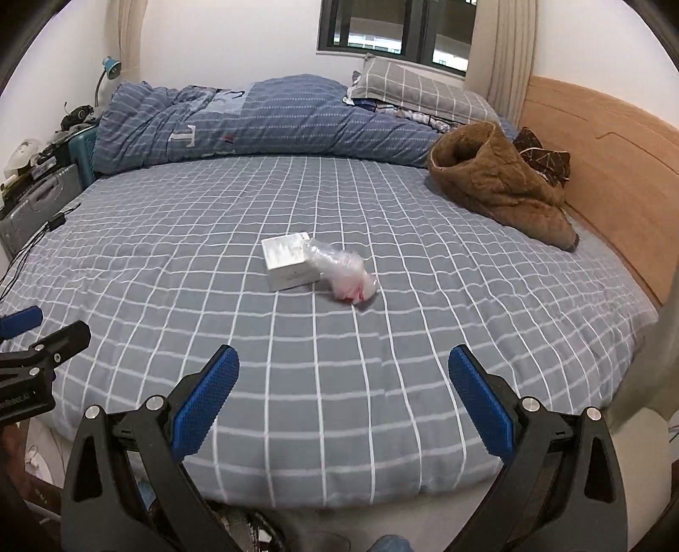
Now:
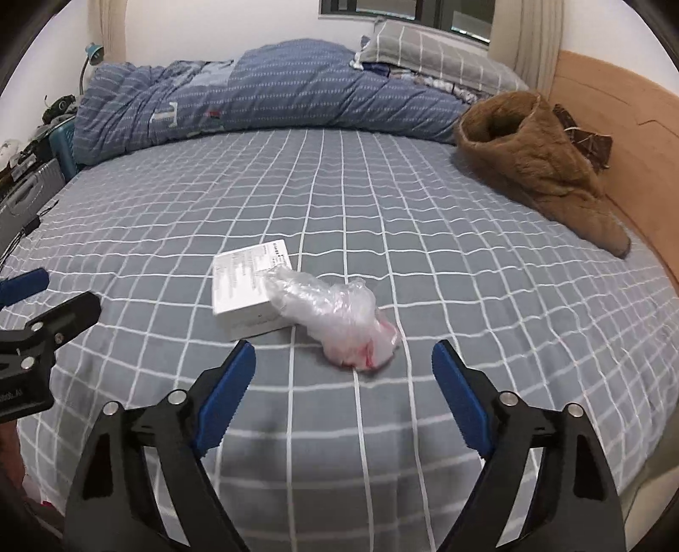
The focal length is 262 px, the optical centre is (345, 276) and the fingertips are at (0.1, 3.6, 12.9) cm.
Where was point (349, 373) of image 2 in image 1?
[349, 306]
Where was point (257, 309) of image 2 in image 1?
[295, 267]
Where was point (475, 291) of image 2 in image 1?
[431, 267]
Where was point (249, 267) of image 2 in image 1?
[287, 245]
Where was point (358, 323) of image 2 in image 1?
[355, 269]
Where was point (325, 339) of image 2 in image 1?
[335, 280]
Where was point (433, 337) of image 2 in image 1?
[400, 291]
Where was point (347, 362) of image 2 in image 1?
[348, 296]
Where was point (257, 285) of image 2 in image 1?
[294, 254]
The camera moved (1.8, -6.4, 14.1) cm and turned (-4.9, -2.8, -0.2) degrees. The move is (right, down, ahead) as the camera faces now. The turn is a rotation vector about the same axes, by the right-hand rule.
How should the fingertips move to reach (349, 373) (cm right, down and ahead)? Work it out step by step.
Same point in image 1: (349, 306)
Lens distortion: small
Corrected for the turn = (349, 306) rotated by (4.9, 2.8, 0.2) degrees = (362, 284)
Disparity in y = 284 - 373 = -89 px
Pixels from centre = 284 - 276 = 8 px
Depth = (focal length × move down - pixels from centre × move ahead) / disparity = (262 × (-6.4) - 8 × 14.1) / (-89) = (-1676.8 - 112.8) / (-89) = -1789.6 / (-89) = 20.1 cm
Right of the camera ≈ 0.3 cm
Down from the camera ≈ 7.7 cm
Offset = (right, down, depth) - fingertips = (0.3, 7.7, 20.1) - (0.1, 3.6, 12.9) = (0.2, 4.1, 7.2) cm
Between the fingers? no
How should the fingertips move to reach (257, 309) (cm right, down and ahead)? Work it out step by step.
Same point in image 1: (295, 267)
Lens distortion: small
Corrected for the turn = (295, 267) rotated by (4.9, 2.8, 0.2) degrees = (308, 244)
Disparity in y = 244 - 309 = -65 px
Pixels from centre = 244 - 276 = -32 px
Depth = (focal length × move down - pixels from centre × move ahead) / disparity = (262 × (-6.4) - (-32) × 14.1) / (-65) = (-1676.8 - (-451.2)) / (-65) = -1225.6 / (-65) = 18.9 cm
Right of the camera ≈ -6.6 cm
Down from the camera ≈ 2.5 cm
Offset = (right, down, depth) - fingertips = (-6.6, 2.5, 18.9) - (0.1, 3.6, 12.9) = (-6.7, -1.1, 6.0) cm
Between the fingers? no
